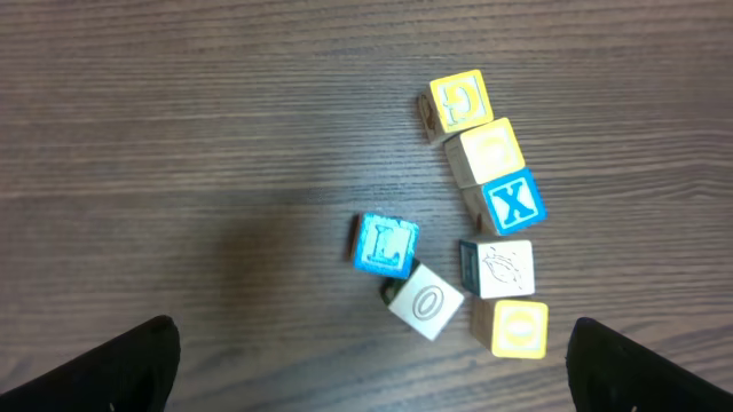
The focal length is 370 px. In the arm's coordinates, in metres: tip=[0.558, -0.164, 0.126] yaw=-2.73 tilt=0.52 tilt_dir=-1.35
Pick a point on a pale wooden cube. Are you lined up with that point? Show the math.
Pale wooden cube: pixel (420, 298)
Spot straight below the gripper: (342, 275)
Error right in the picture ≈ 0.039 m
Error up in the picture ≈ -0.008 m
Picture right, in the arm's axes = (cos(yaw), sin(yaw)) = (cos(-2.73), sin(-2.73)) = (-0.916, -0.400)
Picture up, in the arm's axes = (-sin(yaw), cos(yaw)) = (0.400, -0.916)
Move = error right * picture right + error up * picture up = 0.039 * (-0.916, -0.400) + (-0.008) * (0.400, -0.916) = (-0.039, -0.008) m
Goal = tip + move = (0.558, -0.164) + (-0.039, -0.008) = (0.519, -0.172) m
Distance to move = sqrt((-0.039)^2 + (-0.008)^2) = 0.040 m
Lined up (within 0.02 m)? 0.040 >= 0.02, so no
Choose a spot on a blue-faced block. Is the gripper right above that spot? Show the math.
Blue-faced block: pixel (385, 242)
Spot straight below the gripper: (342, 275)
Error right in the picture ≈ 0.020 m
Error up in the picture ≈ 0.021 m
Picture right, in the arm's axes = (cos(yaw), sin(yaw)) = (cos(-2.73), sin(-2.73)) = (-0.916, -0.400)
Picture up, in the arm's axes = (-sin(yaw), cos(yaw)) = (0.400, -0.916)
Move = error right * picture right + error up * picture up = 0.020 * (-0.916, -0.400) + 0.021 * (0.400, -0.916) = (-0.010, -0.027) m
Goal = tip + move = (0.558, -0.164) + (-0.010, -0.027) = (0.548, -0.191) m
Distance to move = sqrt((-0.010)^2 + (-0.027)^2) = 0.029 m
Lined up (within 0.02 m)? 0.029 >= 0.02, so no
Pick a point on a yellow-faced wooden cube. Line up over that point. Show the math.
Yellow-faced wooden cube: pixel (454, 103)
Spot straight below the gripper: (342, 275)
Error right in the picture ≈ 0.057 m
Error up in the picture ≈ 0.095 m
Picture right, in the arm's axes = (cos(yaw), sin(yaw)) = (cos(-2.73), sin(-2.73)) = (-0.916, -0.400)
Picture up, in the arm's axes = (-sin(yaw), cos(yaw)) = (0.400, -0.916)
Move = error right * picture right + error up * picture up = 0.057 * (-0.916, -0.400) + 0.095 * (0.400, -0.916) = (-0.014, -0.110) m
Goal = tip + move = (0.558, -0.164) + (-0.014, -0.110) = (0.544, -0.274) m
Distance to move = sqrt((-0.014)^2 + (-0.110)^2) = 0.111 m
Already lined up (within 0.02 m)? 0.111 >= 0.02, so no
